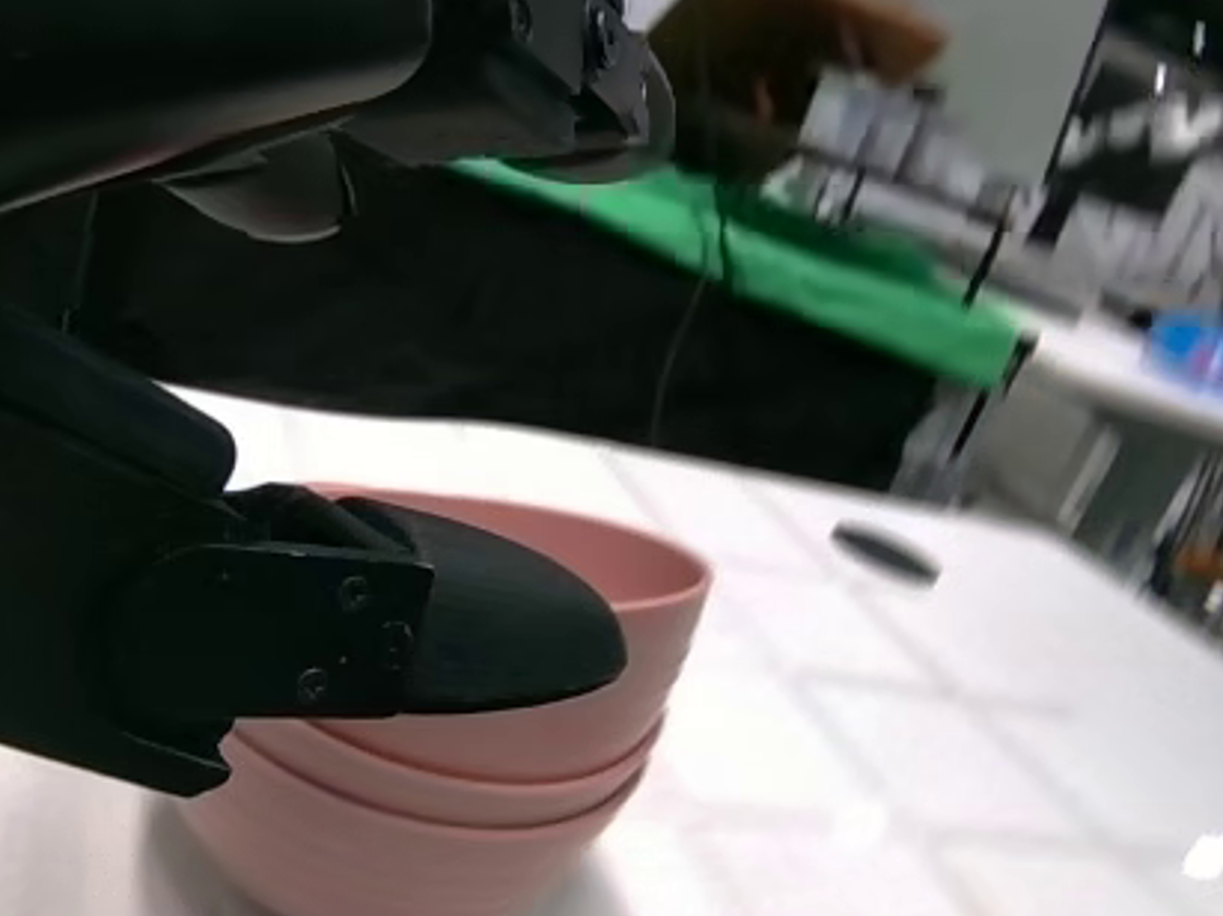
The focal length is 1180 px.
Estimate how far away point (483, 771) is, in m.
0.22
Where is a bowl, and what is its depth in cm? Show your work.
Location: (355, 872)
Endpoints: (189, 826), (567, 871)
Apparent size = √((567 − 189)² + (871 − 826)²) = 381 px
True size ≈ 8.0 cm
Distance from the camera = focal length × true size ÷ apparent size = 1180 × 8.0 ÷ 381 = 24.8 cm
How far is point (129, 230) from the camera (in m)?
0.81
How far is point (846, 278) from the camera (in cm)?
102.1
